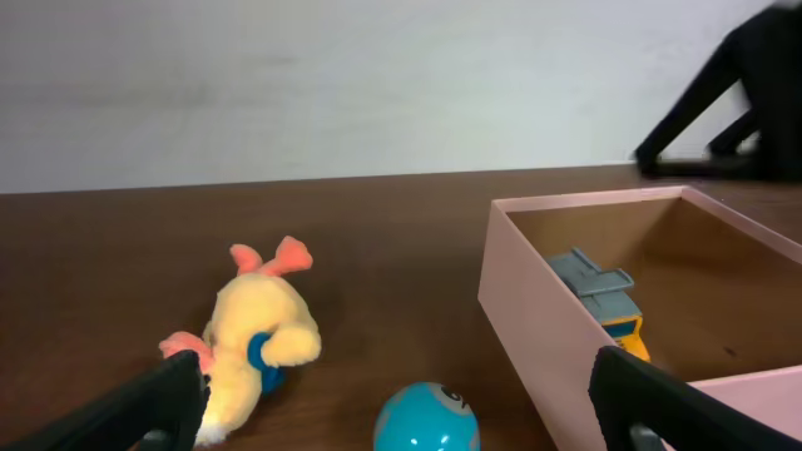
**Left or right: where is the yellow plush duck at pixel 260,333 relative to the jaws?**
left

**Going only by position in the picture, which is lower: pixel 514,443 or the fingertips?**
Pixel 514,443.

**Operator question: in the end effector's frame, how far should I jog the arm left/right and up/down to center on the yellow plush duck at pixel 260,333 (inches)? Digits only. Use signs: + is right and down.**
[-3.7, 4.3]

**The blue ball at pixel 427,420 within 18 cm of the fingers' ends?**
Yes.

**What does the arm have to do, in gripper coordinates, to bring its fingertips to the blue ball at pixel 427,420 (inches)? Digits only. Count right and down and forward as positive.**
[0.5, 4.3, 2.8]

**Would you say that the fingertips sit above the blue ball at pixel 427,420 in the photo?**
Yes.

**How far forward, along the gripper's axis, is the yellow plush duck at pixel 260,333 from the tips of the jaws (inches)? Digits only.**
5.4

